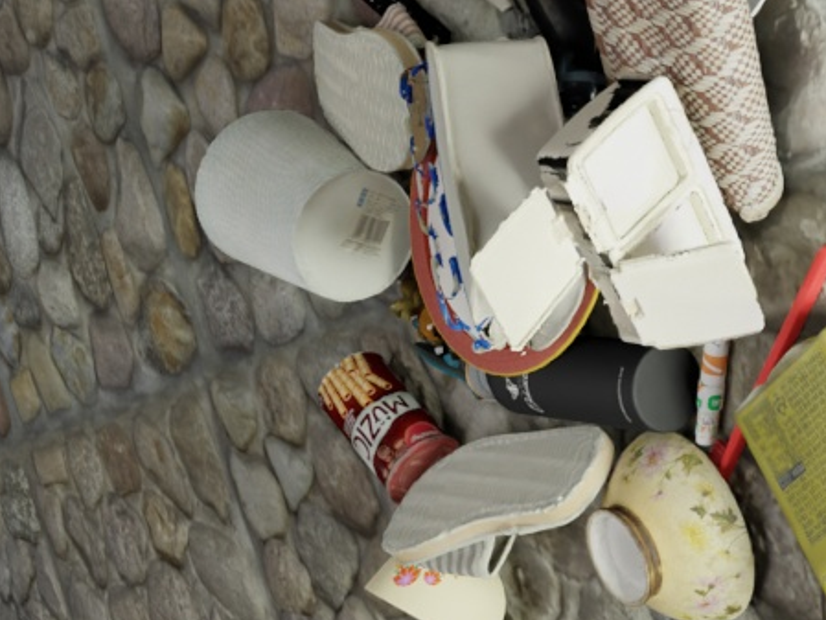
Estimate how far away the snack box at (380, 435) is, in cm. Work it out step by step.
Opposite edges: (331, 368), (425, 471)
Real size parallel to the image plane: about 11.7 cm
Size in the image = sqrt((425 - 331)^2 + (471 - 368)^2) = 139 px
Focal length: about 1690 px
Distance = focal length * real size / size in the image = 1690 * 11.7 / 139 = 142.3 cm
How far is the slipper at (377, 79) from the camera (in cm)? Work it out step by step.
Opposite edges: (393, 4), (393, 174)
Real size parallel to the image plane: about 12.9 cm
Size in the image = 174 - 4 = 170 px
Distance = focal length * real size / size in the image = 1690 * 12.9 / 170 = 128.2 cm
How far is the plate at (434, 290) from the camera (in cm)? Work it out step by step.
Opposite edges: (408, 215), (588, 322)
Real size parallel to the image plane: about 14.9 cm
Size in the image = sqrt((588 - 408)^2 + (322 - 215)^2) = 209 px
Distance = focal length * real size / size in the image = 1690 * 14.9 / 209 = 120.5 cm
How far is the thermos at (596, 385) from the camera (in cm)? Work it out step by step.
Opposite edges: (466, 370), (696, 406)
Real size parallel to the image plane: about 16.6 cm
Size in the image = sqrt((696 - 466)^2 + (406 - 370)^2) = 233 px
Distance = focal length * real size / size in the image = 1690 * 16.6 / 233 = 120.4 cm
